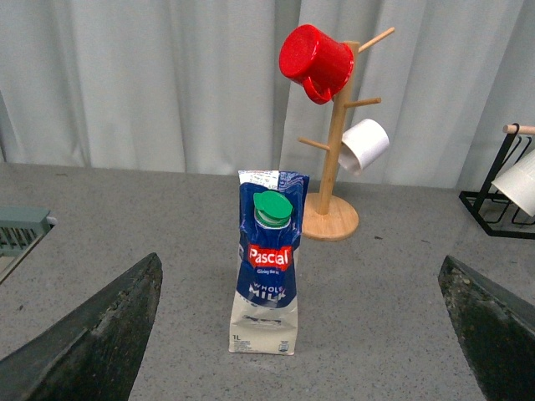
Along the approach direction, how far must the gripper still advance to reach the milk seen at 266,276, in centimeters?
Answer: Estimated 13.5 cm.
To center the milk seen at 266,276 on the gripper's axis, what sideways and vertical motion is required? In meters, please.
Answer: To center the milk seen at 266,276 on the tool axis, the gripper moves 0.011 m to the left and 0.126 m down.
